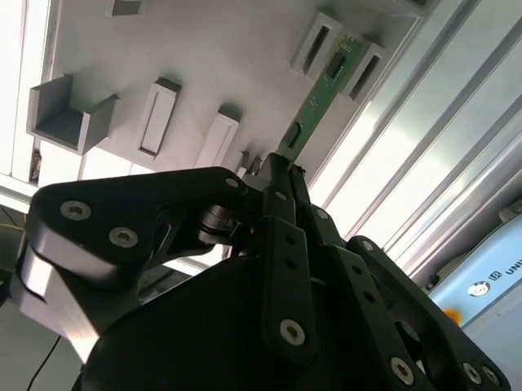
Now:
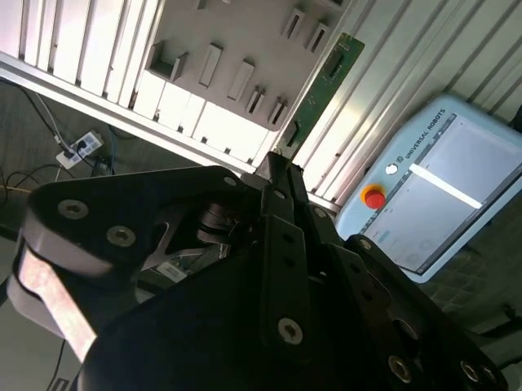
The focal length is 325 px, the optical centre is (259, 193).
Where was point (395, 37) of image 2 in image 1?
[511, 67]
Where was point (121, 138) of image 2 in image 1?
hidden
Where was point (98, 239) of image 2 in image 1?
on the gripper
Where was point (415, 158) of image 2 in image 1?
out of view
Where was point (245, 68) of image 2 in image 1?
[221, 124]
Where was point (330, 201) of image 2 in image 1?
hidden
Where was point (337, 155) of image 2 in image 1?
hidden
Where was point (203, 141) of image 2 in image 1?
hidden
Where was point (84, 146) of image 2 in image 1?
hidden
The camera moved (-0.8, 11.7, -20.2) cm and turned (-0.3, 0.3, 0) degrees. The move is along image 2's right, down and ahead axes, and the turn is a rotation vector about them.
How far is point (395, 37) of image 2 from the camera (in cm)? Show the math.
Same point in image 1: (511, 67)
Lens distortion: small
With the camera's turn undone = (511, 67) rotated by (0.3, -0.3, 0) degrees = (509, 66)
Parallax in x = 509 - 395 = 114 px
Pixels from centre = 509 - 259 = 250 px
Depth = (focal length * move right - pixels from centre * move ahead) / parallax = (325 * (-0.8) - 250 * (-20.2)) / 114 = (-260 - (-5050)) / 114 = 4790 / 114 = 42.0 cm
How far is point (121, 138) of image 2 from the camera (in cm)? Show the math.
Same point in image 1: hidden, so can't triangulate
Depth by eye: about 141.4 cm
